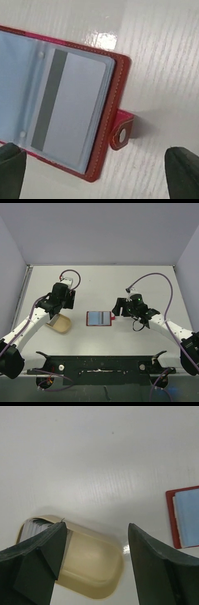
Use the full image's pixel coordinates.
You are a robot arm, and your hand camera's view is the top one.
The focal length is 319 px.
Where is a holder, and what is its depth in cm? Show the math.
Location: (44, 101)
Edges: (34, 155), (63, 40)
Size in the image = √((63 - 34)² + (155 - 40)²) = 119 px
Real size ≈ 10.1 cm
Distance = focal length × real size / size in the image = 319 × 10.1 / 119 = 27.1 cm
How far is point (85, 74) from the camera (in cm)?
25.2
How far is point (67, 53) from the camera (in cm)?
25.9
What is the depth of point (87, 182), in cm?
26.0
